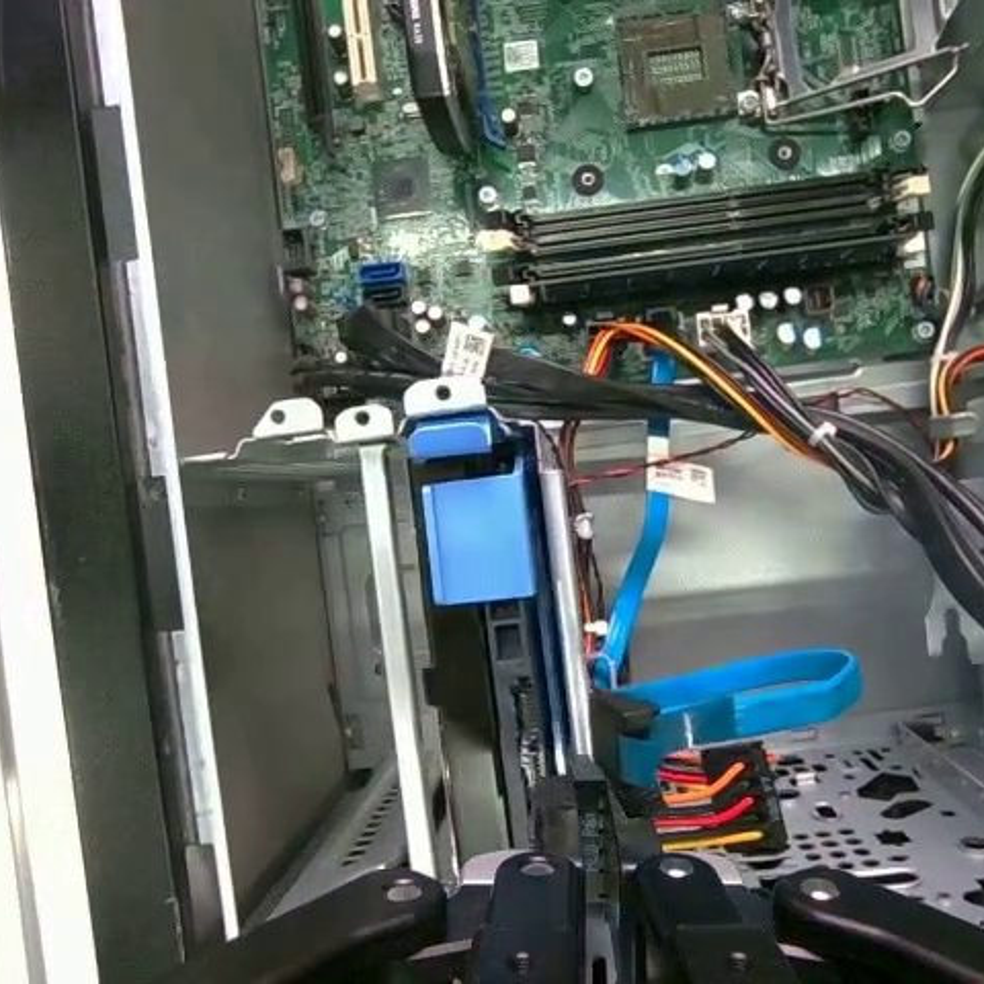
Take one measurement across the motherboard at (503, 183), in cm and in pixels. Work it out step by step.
Actual span ≈ 24.0 cm
Edge pixels: (277, 183), (925, 183)
Span in the image = 925 − 277 = 648 px
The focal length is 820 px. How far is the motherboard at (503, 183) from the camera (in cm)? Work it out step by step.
Depth = focal length × actual span ÷ span in the image = 820 × 24.0 ÷ 648 = 30.4 cm
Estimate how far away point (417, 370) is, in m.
0.254
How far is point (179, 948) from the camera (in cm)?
16.1
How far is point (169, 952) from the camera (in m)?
0.161
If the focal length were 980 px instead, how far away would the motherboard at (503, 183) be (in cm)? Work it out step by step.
Depth = focal length × actual span ÷ span in the image = 980 × 24.0 ÷ 648 = 36.3 cm
